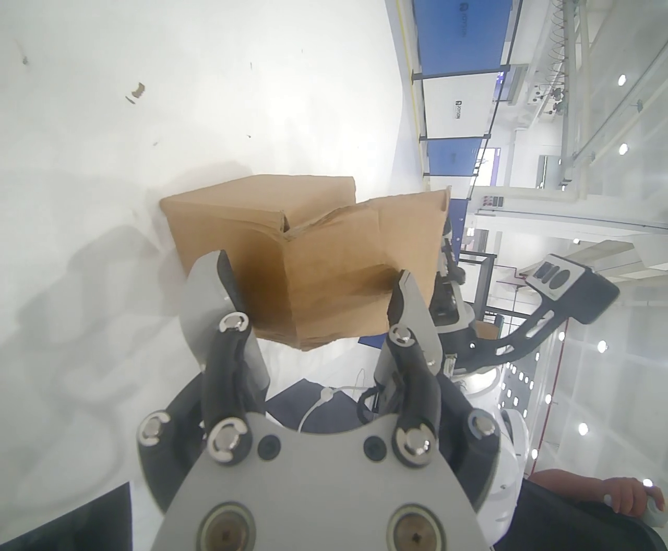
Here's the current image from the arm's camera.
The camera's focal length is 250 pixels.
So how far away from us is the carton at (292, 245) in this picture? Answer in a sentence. The carton at (292, 245) has a depth from the camera of 0.102m.
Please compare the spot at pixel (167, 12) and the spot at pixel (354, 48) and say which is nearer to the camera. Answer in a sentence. Looking at the spot at pixel (167, 12) and the spot at pixel (354, 48), the camera sits closer to the spot at pixel (167, 12).
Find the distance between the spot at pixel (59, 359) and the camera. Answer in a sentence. The spot at pixel (59, 359) lies at roughly 0.101m from the camera.
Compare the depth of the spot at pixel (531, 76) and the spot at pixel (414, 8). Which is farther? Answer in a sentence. Measured from the camera, the farther of the spot at pixel (531, 76) and the spot at pixel (414, 8) is the spot at pixel (531, 76).
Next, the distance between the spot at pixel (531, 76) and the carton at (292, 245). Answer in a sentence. distance from the spot at pixel (531, 76) to the carton at (292, 245) is roughly 6.622m
